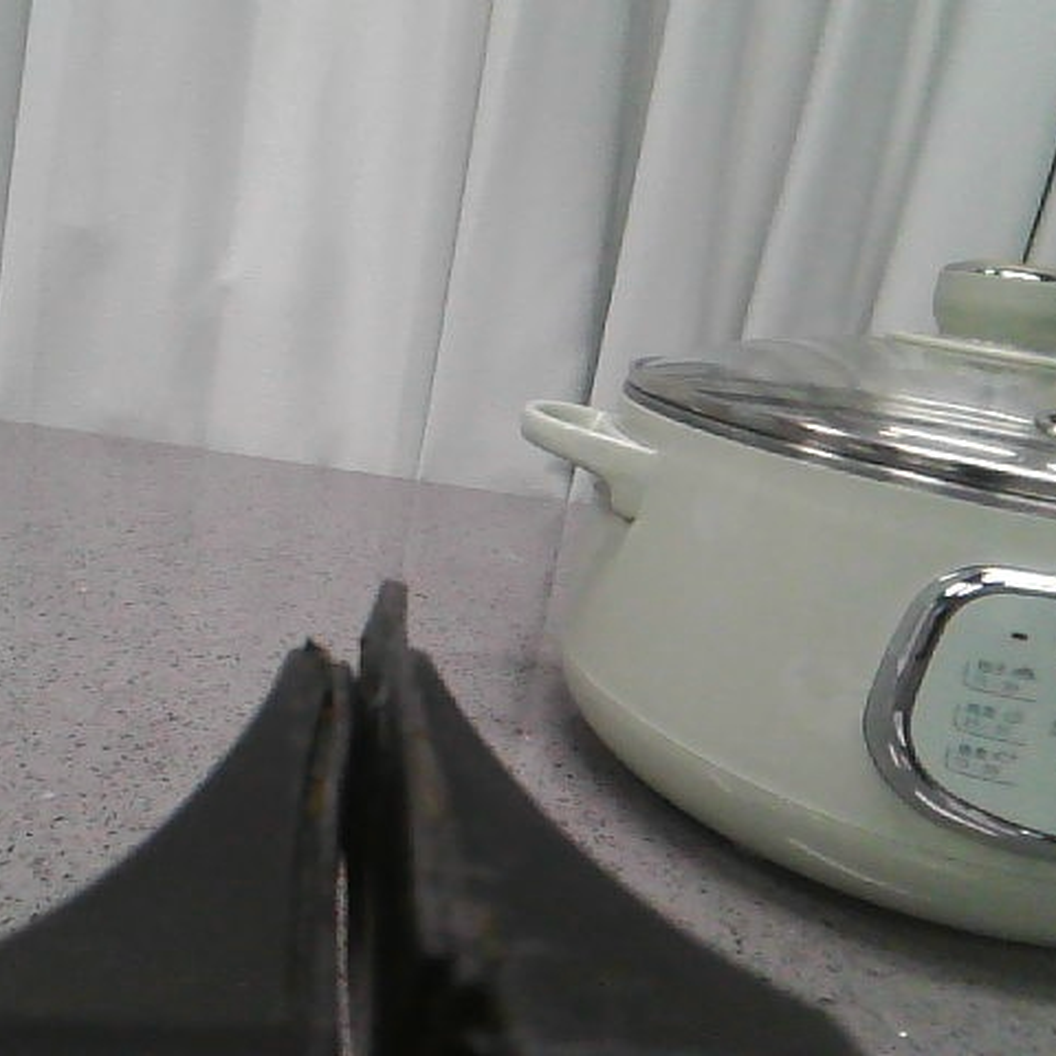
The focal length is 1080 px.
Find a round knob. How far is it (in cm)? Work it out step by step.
Position in the image: (999, 302)
Endpoints: (999, 342), (1012, 262)
Size in the image = √((1012 − 999)² + (342 − 262)²) = 81 px
True size ≈ 2.6 cm
Distance = focal length × true size / size in the image = 1080 × 2.6 / 81 = 34.7 cm
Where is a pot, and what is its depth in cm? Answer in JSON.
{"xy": [819, 632], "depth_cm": 30.0}
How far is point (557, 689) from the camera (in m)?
0.45
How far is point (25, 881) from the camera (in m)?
0.28
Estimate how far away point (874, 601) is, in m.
0.29
